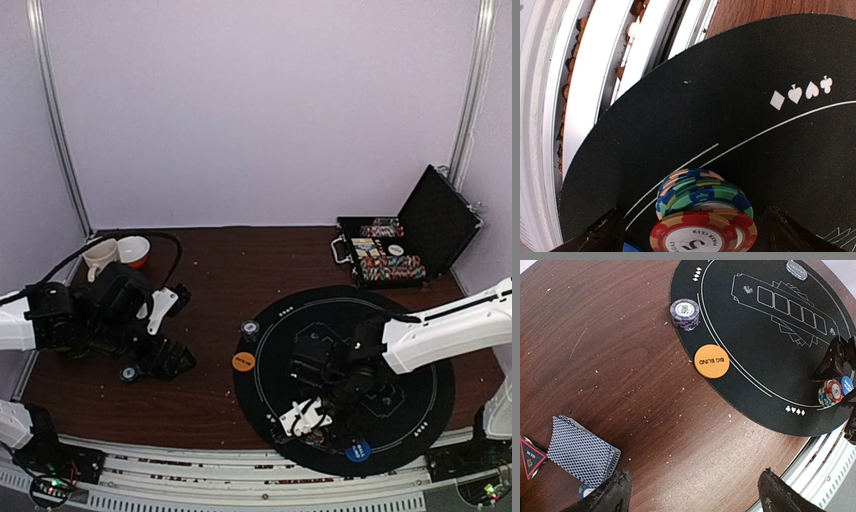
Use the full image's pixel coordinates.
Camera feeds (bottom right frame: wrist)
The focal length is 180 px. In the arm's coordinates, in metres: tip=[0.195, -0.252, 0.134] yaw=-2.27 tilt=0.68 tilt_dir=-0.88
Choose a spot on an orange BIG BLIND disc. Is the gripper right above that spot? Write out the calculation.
Orange BIG BLIND disc: pixel (711, 361)
Spot straight below the gripper: (681, 455)
Offset right in the image ≈ 0.039 m
Offset up in the image ≈ 0.123 m
Image right, in the arm's axes = (cos(yaw), sin(yaw)) = (cos(-2.27), sin(-2.27)) = (-0.644, -0.765)
Image up, in the arm's axes = (-sin(yaw), cos(yaw)) = (0.765, -0.644)
Move = offset right × image right + offset up × image up = 0.039 × (-0.644, -0.765) + 0.123 × (0.765, -0.644) = (0.069, -0.109) m
Target = tip + move = (0.195, -0.252) + (0.069, -0.109) = (0.264, -0.361) m
Distance to move = √(0.069² + (-0.109)²) = 0.129 m
Lined up (within 0.02 m)? 0.129 ≥ 0.02, so no
